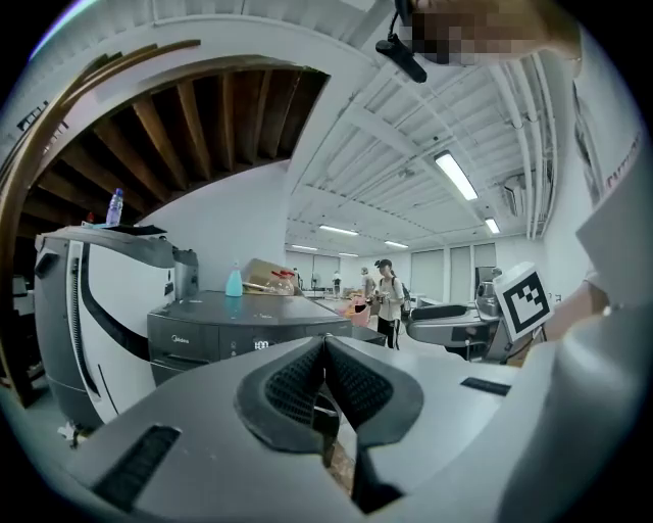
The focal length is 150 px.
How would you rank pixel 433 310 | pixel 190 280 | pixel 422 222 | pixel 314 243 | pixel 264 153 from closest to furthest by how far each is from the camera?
1. pixel 433 310
2. pixel 190 280
3. pixel 264 153
4. pixel 422 222
5. pixel 314 243

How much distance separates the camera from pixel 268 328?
1.168ft

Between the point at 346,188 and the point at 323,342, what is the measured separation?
10.091 feet

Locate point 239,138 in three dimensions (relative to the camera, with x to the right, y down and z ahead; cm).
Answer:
(-84.8, -123.6, 117.6)

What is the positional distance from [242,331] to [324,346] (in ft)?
1.040

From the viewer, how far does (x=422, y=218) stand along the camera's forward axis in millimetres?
3513

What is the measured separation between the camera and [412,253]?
16.359 ft

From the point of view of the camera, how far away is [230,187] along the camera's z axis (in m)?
1.553

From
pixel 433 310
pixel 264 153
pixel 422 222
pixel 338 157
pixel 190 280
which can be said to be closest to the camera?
pixel 433 310

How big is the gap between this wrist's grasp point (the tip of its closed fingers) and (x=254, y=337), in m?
0.317

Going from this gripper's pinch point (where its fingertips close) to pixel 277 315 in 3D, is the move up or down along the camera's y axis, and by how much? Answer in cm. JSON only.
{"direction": "down", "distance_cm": 11.3}

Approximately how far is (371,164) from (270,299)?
7.624ft

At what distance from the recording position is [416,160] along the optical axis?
4.983ft

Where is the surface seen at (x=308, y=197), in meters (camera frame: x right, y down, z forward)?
(-0.323, -1.321, 3.006)

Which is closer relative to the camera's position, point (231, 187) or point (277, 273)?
point (277, 273)

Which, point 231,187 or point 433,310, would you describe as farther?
point 231,187

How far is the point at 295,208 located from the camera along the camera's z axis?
378.5 cm

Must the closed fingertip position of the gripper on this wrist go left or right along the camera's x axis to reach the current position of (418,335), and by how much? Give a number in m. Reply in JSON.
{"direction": "right", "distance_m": 0.116}

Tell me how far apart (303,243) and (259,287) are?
4.196m

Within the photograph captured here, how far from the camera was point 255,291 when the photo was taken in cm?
104.4

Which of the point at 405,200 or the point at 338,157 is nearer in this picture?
the point at 338,157

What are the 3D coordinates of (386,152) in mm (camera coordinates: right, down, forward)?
(835, -1482, 1748)

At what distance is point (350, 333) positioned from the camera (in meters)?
0.477

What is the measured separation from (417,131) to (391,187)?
126.4cm

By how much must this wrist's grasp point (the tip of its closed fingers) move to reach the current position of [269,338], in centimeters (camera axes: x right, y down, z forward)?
(-14.5, 13.9, 24.2)

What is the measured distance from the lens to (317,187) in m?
2.789

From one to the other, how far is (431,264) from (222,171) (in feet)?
18.887
